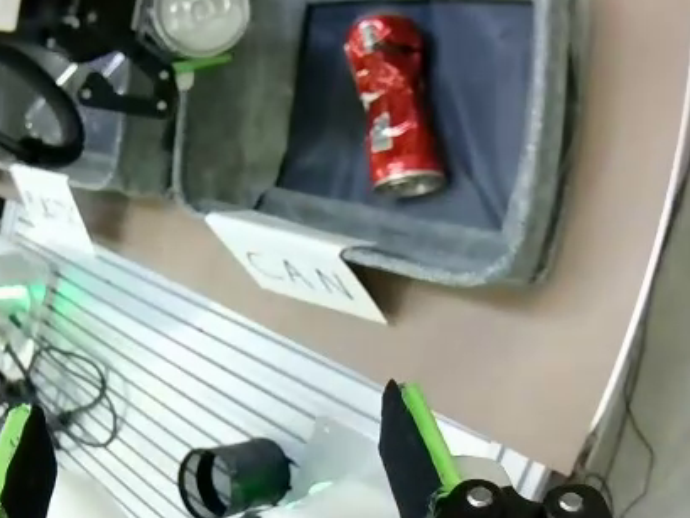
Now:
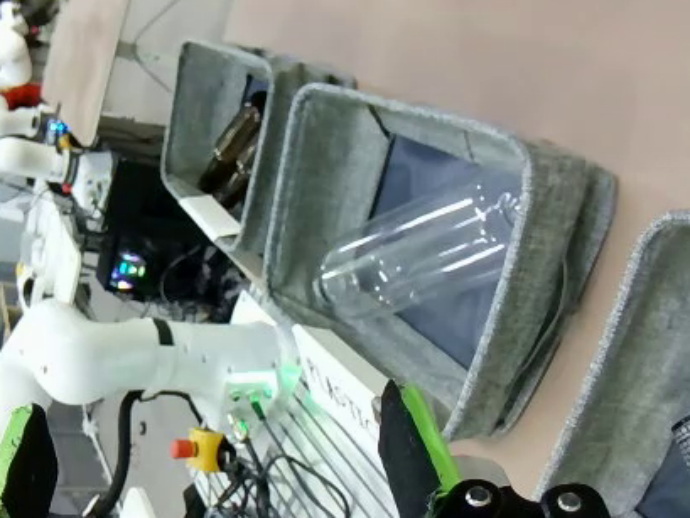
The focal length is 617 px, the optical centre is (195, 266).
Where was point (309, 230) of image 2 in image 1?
[23, 108]
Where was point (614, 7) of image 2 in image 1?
out of view
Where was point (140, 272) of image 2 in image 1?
out of view
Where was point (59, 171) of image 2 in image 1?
out of view
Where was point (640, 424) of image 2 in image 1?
[257, 120]
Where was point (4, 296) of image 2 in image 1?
out of view
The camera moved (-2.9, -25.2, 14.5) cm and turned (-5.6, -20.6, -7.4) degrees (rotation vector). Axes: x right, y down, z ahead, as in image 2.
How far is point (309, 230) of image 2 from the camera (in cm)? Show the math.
Same point in image 1: (23, 108)
Lens distortion: too large to triangulate
Estimated depth ≈ 61.5 cm
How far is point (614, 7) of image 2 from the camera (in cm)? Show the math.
Same point in image 1: out of view, so can't triangulate
Estimated depth ≈ 35.7 cm
